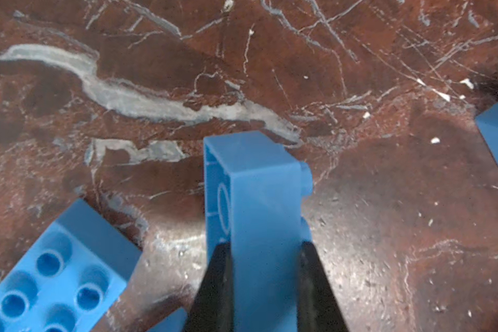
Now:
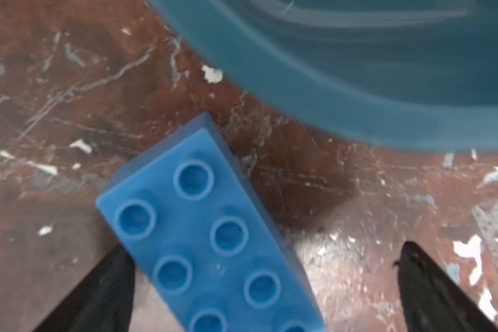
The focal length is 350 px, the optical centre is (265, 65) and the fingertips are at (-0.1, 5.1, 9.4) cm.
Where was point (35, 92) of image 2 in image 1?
[445, 41]
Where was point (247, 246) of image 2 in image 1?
out of view
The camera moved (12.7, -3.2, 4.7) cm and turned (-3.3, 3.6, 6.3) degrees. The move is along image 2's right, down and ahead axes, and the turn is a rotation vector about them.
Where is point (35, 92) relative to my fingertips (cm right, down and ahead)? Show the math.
Same point in image 1: (445, 41)
Lens distortion: small
Corrected for the turn = (445, 41) rotated by (3.3, -3.6, -6.3) degrees = (415, 4)
Parallax in x = 415 − 35 = 380 px
Pixels from centre = 415 − 265 = 150 px
Depth = (focal length × move right − pixels from centre × move ahead) ÷ parallax = (350 × 12.7 − 150 × 4.7) ÷ 380 = (4445 − 705) ÷ 380 = 3740 ÷ 380 = 9.8 cm
Right of the camera = (x − centre x) × depth ÷ focal length = (35 − 265) × 9.8 ÷ 350 = -6.4 cm
Down from the camera = (y − centre y) × depth ÷ focal length = (92 − 65) × 9.8 ÷ 350 = 0.8 cm
From the fingertips = (right, down, depth) − fingertips = (-6.4, 0.8, 9.8) − (-0.1, 5.1, 9.4) = (-6.3, -4.3, 0.4) cm
Between the fingers? no
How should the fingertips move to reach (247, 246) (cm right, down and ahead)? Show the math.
Same point in image 1: out of view, so can't triangulate
Depth ≈ 8.9 cm
Right of the camera ≈ -0.5 cm
Down from the camera ≈ 4.3 cm
From the fingertips = (right, down, depth) − fingertips = (-0.5, 4.3, 8.9) − (-0.1, 5.1, 9.4) = (-0.4, -0.8, -0.5) cm
Between the fingers? yes
